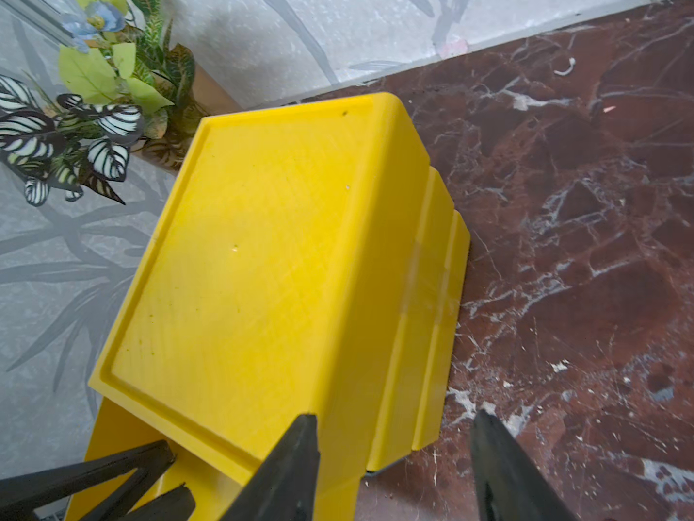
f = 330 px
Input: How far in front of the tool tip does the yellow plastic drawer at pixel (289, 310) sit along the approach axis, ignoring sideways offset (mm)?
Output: I'd say 78 mm.
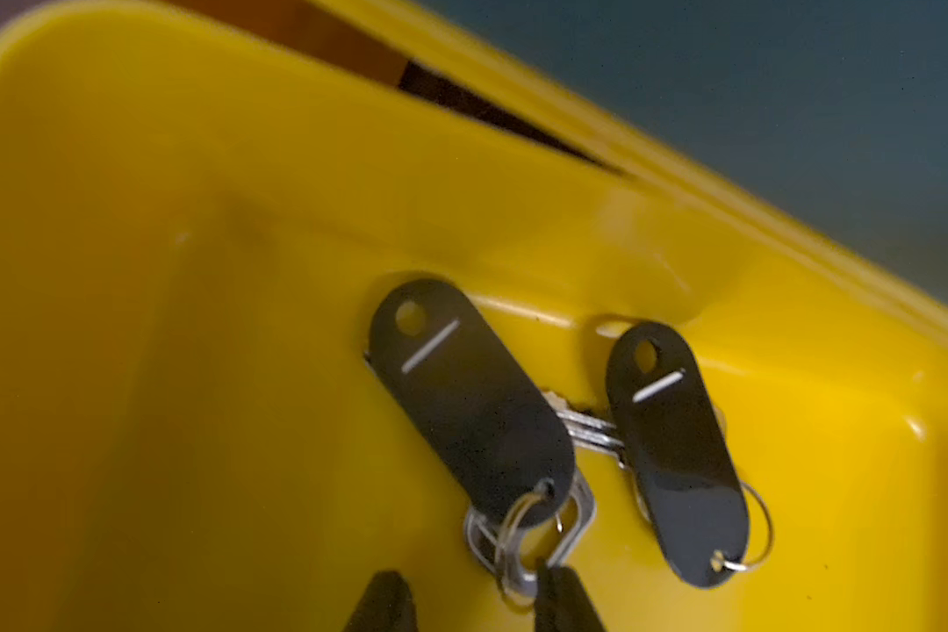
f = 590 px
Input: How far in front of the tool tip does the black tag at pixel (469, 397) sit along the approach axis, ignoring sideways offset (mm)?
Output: I'd say 25 mm.
